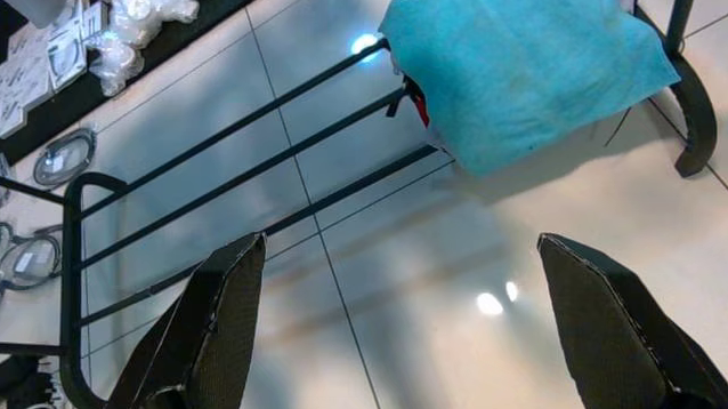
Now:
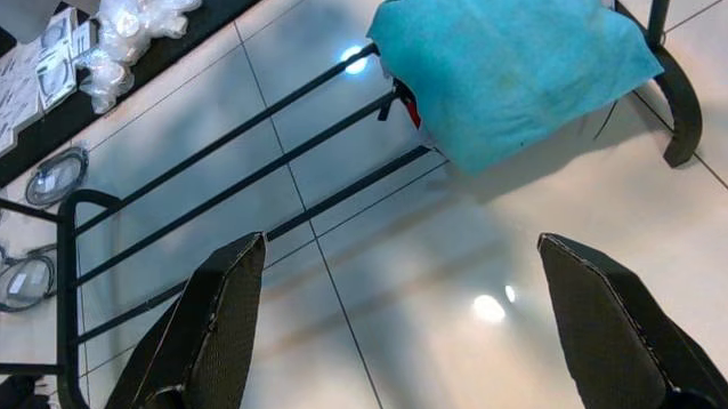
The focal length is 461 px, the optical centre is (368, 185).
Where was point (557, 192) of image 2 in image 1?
[564, 197]
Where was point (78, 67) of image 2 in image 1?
[88, 48]
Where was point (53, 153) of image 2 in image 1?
[61, 134]
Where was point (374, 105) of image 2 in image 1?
[383, 101]
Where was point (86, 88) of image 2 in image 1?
[95, 70]
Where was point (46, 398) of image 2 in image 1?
[48, 376]
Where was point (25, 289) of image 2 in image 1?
[31, 268]
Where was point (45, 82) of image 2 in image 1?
[55, 62]
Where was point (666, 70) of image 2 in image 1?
[683, 78]
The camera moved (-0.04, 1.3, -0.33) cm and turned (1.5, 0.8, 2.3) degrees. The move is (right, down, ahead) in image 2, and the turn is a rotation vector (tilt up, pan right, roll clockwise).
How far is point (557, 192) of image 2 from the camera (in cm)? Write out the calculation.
Match in image 1: (564, 197)
Lens distortion: small
Corrected for the turn = (564, 197) rotated by (-1.5, -0.8, -2.3) degrees = (557, 201)
Parallax in y = 201 - 192 = 9 px, too small to triangulate
Depth ≈ 67.4 cm
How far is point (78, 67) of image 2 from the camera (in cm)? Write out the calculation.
Match in image 1: (88, 48)
Lens distortion: small
Corrected for the turn = (88, 48) rotated by (-1.5, -0.8, -2.3) degrees = (76, 71)
Parallax in y = 71 - 67 = 4 px, too small to triangulate
Depth ≈ 123.3 cm
